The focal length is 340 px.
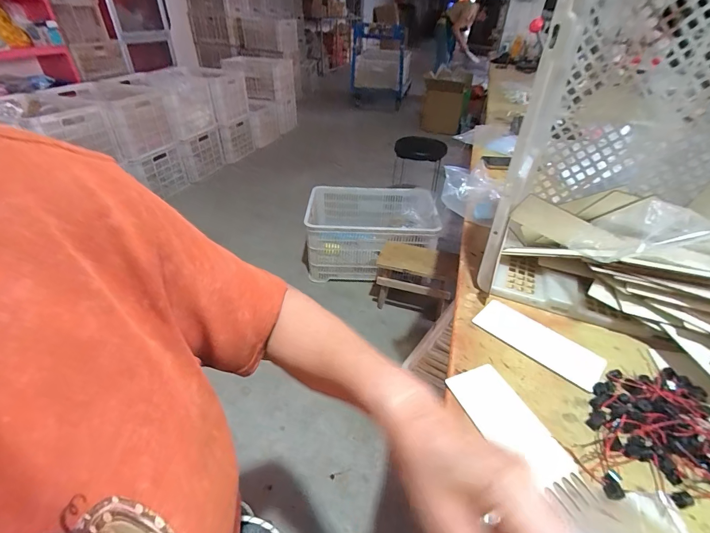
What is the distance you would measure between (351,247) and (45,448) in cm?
142.5

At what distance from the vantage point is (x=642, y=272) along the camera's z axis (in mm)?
460

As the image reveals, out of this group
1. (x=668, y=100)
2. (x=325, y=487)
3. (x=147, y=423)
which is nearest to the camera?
(x=147, y=423)

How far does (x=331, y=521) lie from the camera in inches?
34.78

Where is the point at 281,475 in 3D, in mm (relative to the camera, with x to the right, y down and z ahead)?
(-211, 599, 976)

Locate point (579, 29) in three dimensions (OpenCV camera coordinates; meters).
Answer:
(0.294, -0.310, 0.446)

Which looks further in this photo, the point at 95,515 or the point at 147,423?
the point at 147,423

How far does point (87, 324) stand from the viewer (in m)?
0.182

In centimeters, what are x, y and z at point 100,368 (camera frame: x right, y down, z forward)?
(-14.0, 5.6, 18.7)

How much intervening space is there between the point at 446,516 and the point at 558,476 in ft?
0.610

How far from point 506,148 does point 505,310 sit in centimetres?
73.9

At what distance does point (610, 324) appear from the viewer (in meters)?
0.454

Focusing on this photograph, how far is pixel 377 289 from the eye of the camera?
157.8cm

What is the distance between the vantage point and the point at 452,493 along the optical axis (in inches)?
7.63

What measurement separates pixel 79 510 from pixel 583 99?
2.171ft

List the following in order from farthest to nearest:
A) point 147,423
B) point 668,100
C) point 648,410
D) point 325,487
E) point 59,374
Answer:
point 325,487, point 668,100, point 648,410, point 147,423, point 59,374

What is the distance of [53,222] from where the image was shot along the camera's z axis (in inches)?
6.77

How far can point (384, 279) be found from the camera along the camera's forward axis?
4.638 ft

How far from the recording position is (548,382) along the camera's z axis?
39.2 cm

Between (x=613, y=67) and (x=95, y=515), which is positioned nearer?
(x=95, y=515)

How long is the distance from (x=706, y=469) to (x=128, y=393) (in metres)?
0.485

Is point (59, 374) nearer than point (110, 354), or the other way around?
point (59, 374)

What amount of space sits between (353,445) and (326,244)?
0.844 metres
